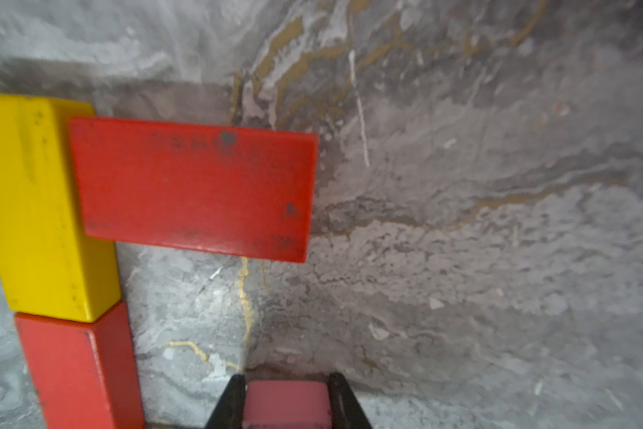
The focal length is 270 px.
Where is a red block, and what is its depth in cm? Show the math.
Location: (198, 187)
Edges: (77, 177), (312, 198)
Apparent size = sqrt((312 - 77)^2 + (198 - 177)^2) = 236 px
Real size: about 6.0 cm
Depth = focal length * real size / apparent size = 270 * 6.0 / 236 = 6.9 cm
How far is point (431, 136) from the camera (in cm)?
7.0
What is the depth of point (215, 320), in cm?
9.5
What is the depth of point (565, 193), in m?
0.071
